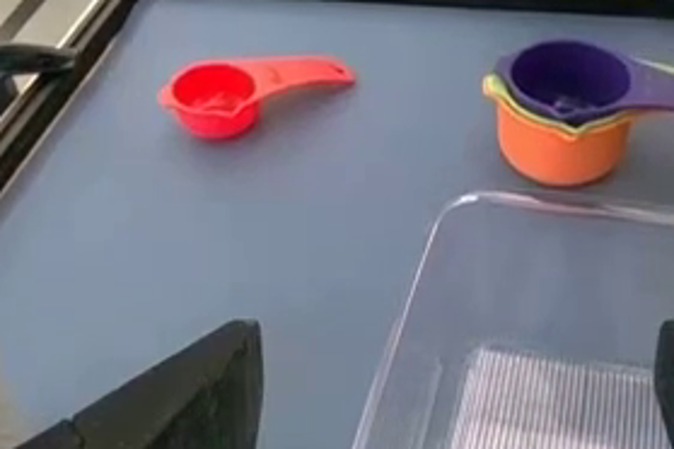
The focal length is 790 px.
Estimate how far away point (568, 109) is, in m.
0.445
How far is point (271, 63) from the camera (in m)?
0.550
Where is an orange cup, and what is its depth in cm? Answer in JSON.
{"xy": [559, 146], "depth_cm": 44.7}
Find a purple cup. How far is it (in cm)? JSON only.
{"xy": [573, 76], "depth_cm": 46.8}
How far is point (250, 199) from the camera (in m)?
0.492
